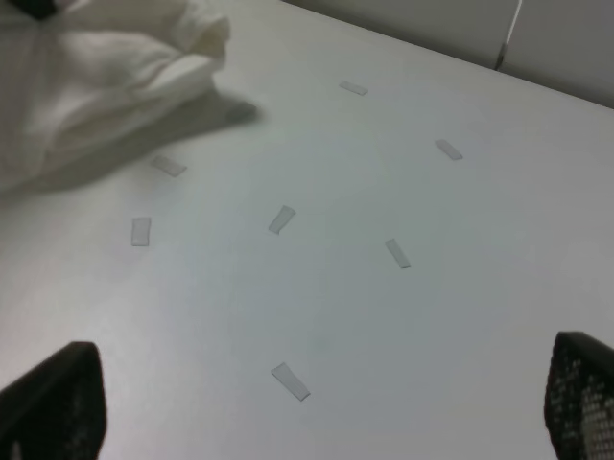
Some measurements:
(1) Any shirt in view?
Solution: Yes.
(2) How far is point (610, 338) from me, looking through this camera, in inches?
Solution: 16.0 inches.
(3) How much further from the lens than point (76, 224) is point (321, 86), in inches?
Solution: 6.3 inches.
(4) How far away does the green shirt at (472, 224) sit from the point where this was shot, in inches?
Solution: Green shirt not visible.
